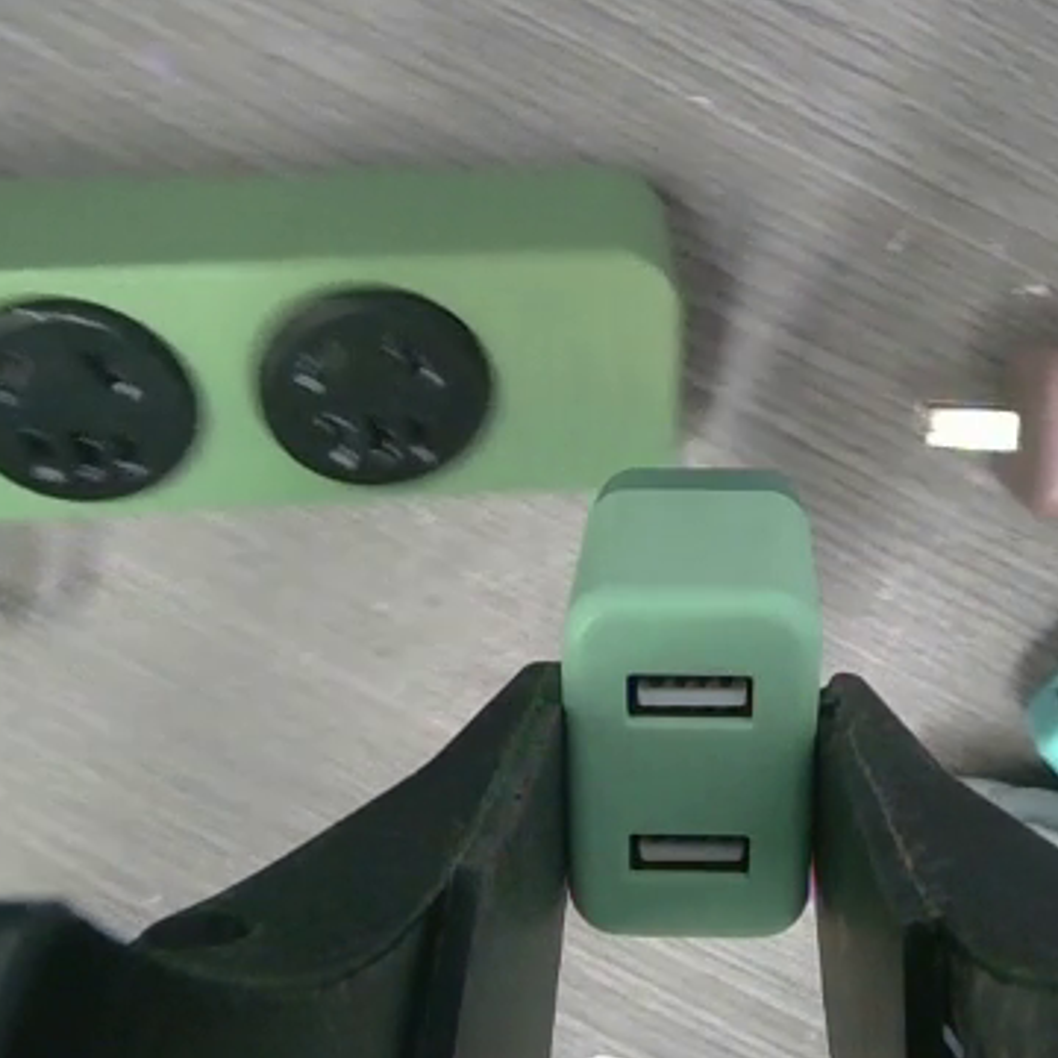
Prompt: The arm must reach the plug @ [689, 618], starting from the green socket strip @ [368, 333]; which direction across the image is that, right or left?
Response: right

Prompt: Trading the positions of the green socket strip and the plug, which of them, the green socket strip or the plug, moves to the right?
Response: the green socket strip

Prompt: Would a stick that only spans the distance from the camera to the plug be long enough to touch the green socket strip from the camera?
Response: no

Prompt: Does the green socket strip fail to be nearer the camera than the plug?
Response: yes

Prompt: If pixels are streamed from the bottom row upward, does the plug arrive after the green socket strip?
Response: no

